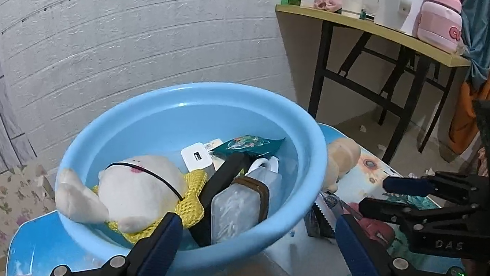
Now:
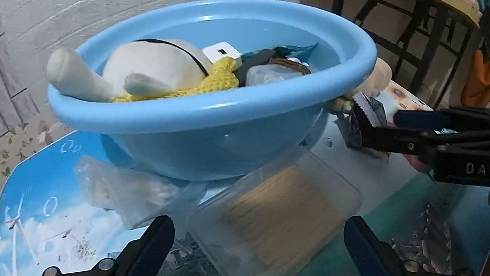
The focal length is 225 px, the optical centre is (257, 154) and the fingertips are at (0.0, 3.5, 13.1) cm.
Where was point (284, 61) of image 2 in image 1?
[245, 180]
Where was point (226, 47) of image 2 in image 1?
[200, 148]
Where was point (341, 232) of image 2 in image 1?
out of view
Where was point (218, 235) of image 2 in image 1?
out of view
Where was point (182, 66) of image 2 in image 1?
[160, 198]
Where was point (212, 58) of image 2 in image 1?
[188, 163]
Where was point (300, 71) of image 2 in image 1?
[258, 192]
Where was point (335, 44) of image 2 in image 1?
[298, 146]
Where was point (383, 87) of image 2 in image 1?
[352, 165]
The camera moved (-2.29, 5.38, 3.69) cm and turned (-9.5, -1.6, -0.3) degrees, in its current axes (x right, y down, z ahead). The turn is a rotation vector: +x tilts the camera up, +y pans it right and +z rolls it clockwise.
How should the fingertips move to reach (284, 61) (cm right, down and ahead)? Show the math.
Match in image 1: (245, 180)
Lens distortion: small
Corrected for the turn = (245, 180) rotated by (9.5, 1.6, 0.3) degrees = (251, 143)
Disparity in y = 143 - 61 = 82 px
Pixels from centre = 143 - 154 = -11 px
Depth = (focal length * move down - pixels from centre * move ahead) / disparity = (225 * 5.38 - (-11) * 3.69) / 82 = (1210.5 - (-40.59)) / 82 = 1251.09 / 82 = 15.3 cm
Right of the camera: about 1.9 cm
Down from the camera: about -6.7 cm
From the fingertips = (right, down, depth) - fingertips = (1.9, -6.7, 15.3) - (0.0, 3.5, 13.1) = (1.9, -10.2, 2.2) cm
Is that point where the fingertips would close? no
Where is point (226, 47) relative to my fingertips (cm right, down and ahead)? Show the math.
Match in image 1: (200, 148)
Lens distortion: too large to triangulate
Depth by eye: about 18.2 cm
Right of the camera: about -2.8 cm
Down from the camera: about -9.5 cm
From the fingertips = (right, down, depth) - fingertips = (-2.8, -9.5, 18.2) - (0.0, 3.5, 13.1) = (-2.8, -13.0, 5.1) cm
Is that point where the fingertips would close? no
